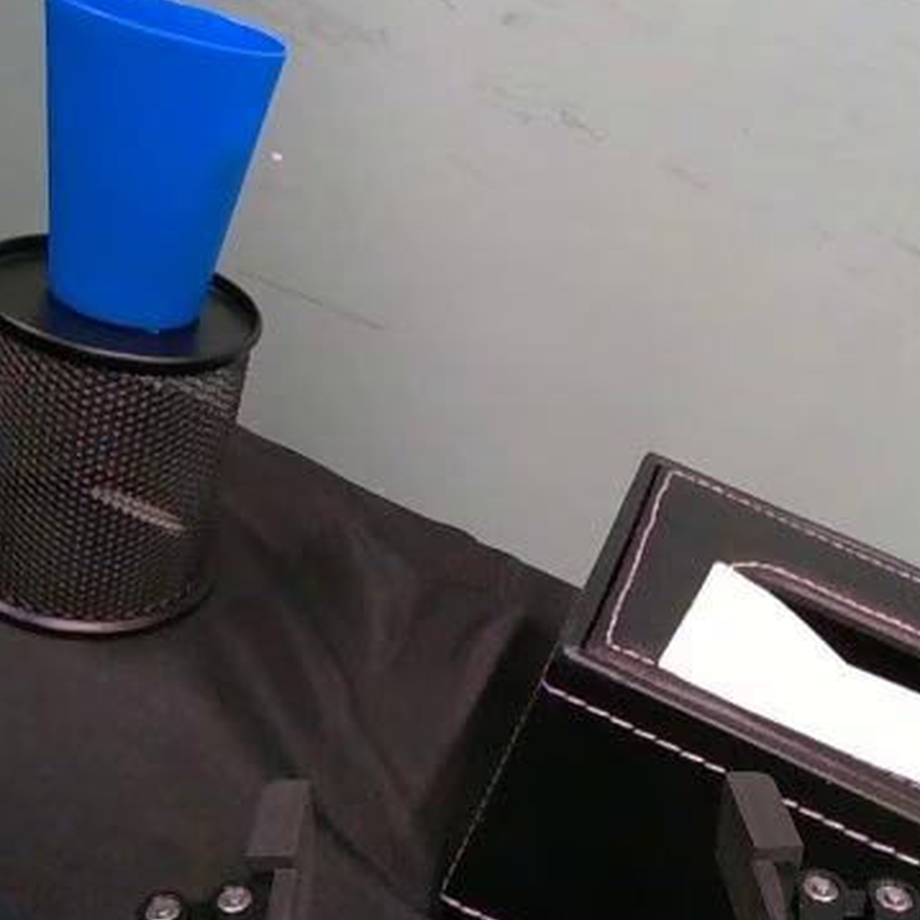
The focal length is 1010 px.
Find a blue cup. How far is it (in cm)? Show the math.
Location: (157, 80)
Edge pixels: (49, 131), (237, 192)
Span in the image = √((237 − 49)² + (192 − 131)²) = 198 px
True span ≈ 5.1 cm
Distance from the camera = focal length × true span / span in the image = 1010 × 5.1 / 198 = 26.0 cm
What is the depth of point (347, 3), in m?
0.657
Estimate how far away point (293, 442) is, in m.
0.799
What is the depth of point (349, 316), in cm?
74.3
